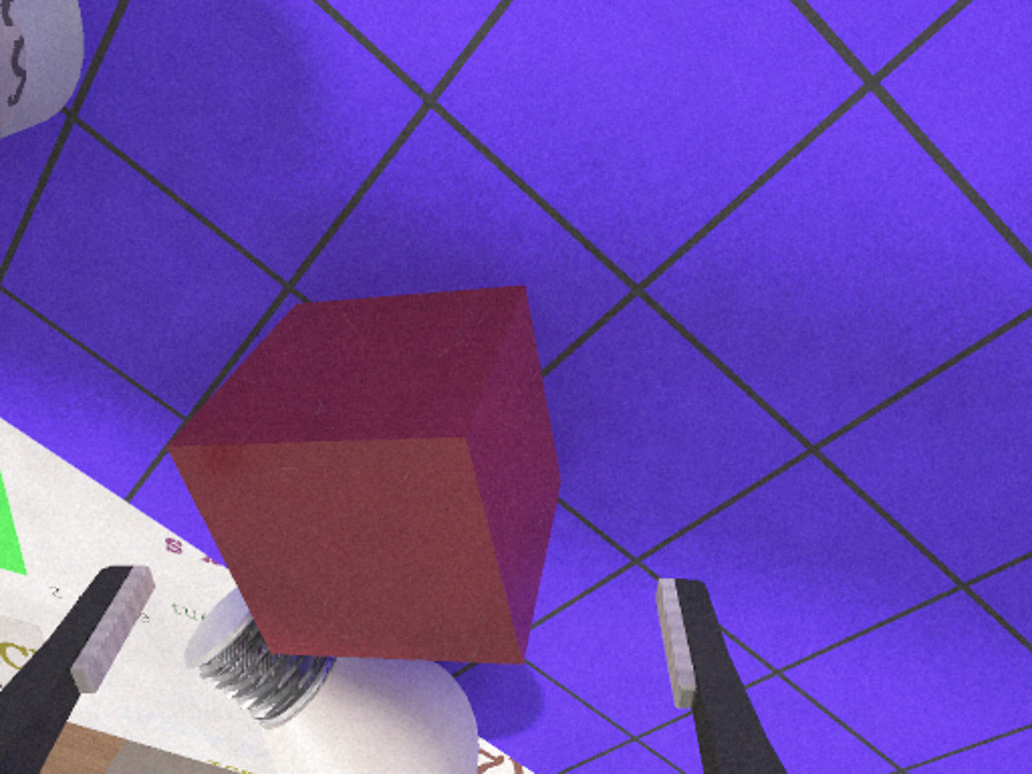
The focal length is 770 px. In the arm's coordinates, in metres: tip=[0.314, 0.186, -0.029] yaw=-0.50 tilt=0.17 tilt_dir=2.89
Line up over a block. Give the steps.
Block: pixel (383, 476)
Going straight down, the gripper lands at: (415, 552)
Gap right in the picture ≈ -0.004 m
Gap up in the picture ≈ 0.016 m
Picture right, in the arm's axes = (cos(yaw), sin(yaw)) = (cos(-0.50), sin(-0.50)) = (0.878, -0.479)
Picture up, in the arm's axes = (-sin(yaw), cos(yaw)) = (0.479, 0.878)
Move = gap right × picture right + gap up × picture up = -0.004 × (0.878, -0.479) + 0.016 × (0.479, 0.878) = (0.004, 0.016) m
Target = tip + move = (0.314, 0.186) + (0.004, 0.016) = (0.318, 0.202) m
Length of the move = √(0.004² + 0.016²) = 0.016 m
Lined up before the move (within 0.02 m)? 0.016 < 0.02, so yes
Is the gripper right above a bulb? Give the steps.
Bulb: pixel (337, 704)
Going straight down, the gripper lands at: (415, 552)
Gap right in the picture ≈ -0.028 m
Gap up in the picture ≈ -0.074 m
Picture right, in the arm's axes = (cos(yaw), sin(yaw)) = (cos(-0.50), sin(-0.50)) = (0.878, -0.479)
Picture up, in the arm's axes = (-sin(yaw), cos(yaw)) = (0.479, 0.878)
Move = gap right × picture right + gap up × picture up = -0.028 × (0.878, -0.479) + (-0.074) × (0.479, 0.878) = (-0.060, -0.052) m
Target = tip + move = (0.314, 0.186) + (-0.060, -0.052) = (0.254, 0.134) m
Length of the move = √((-0.060)² + (-0.052)²) = 0.079 m
Lined up (within 0.02 m)? 0.079 ≥ 0.02, so no
